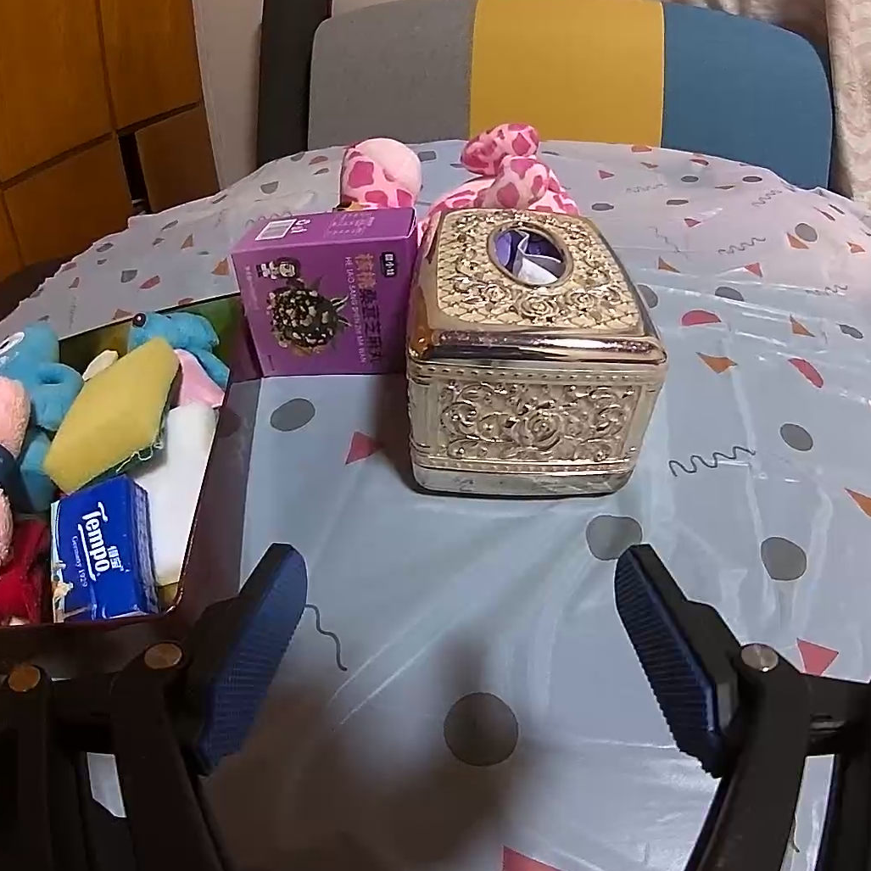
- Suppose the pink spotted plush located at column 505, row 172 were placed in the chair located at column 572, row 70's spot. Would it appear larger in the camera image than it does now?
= no
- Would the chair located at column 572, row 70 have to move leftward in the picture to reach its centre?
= yes
